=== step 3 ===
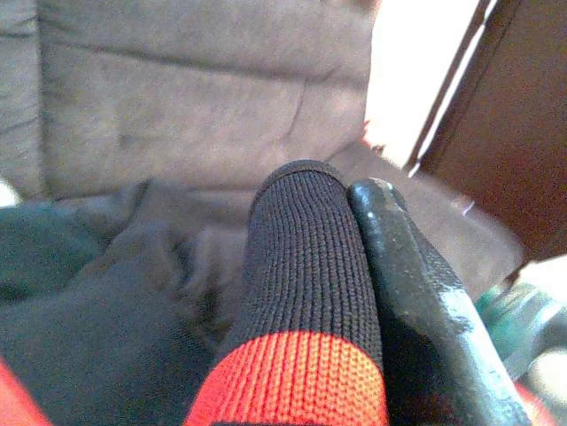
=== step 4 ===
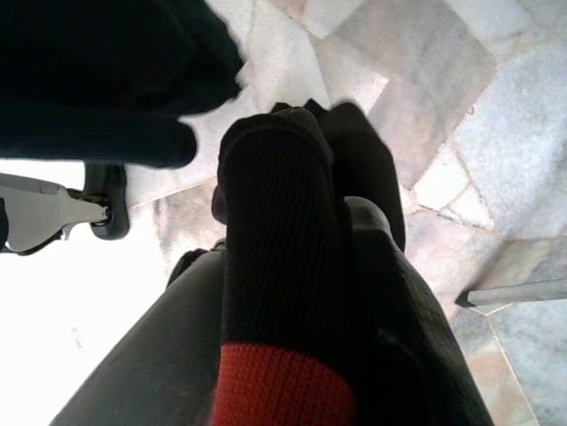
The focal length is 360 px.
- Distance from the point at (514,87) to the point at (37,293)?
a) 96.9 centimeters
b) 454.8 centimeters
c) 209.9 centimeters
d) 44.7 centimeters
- a
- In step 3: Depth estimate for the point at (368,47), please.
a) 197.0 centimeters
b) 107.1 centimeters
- b
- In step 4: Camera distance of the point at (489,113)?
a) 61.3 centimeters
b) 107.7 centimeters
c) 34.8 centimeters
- a
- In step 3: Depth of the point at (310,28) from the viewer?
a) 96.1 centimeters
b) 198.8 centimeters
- a
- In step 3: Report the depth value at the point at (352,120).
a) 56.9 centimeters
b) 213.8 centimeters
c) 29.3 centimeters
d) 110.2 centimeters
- d
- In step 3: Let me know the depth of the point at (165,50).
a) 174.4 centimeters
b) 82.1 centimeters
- b
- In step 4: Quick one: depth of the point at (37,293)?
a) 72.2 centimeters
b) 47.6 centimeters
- a
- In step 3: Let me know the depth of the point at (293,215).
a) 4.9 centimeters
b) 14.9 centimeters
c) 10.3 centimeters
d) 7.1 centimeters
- d
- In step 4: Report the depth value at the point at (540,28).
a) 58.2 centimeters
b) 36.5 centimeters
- a
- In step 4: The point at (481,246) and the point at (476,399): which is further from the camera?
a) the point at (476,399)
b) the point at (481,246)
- b
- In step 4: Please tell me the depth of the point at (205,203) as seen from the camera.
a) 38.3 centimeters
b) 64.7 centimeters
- b
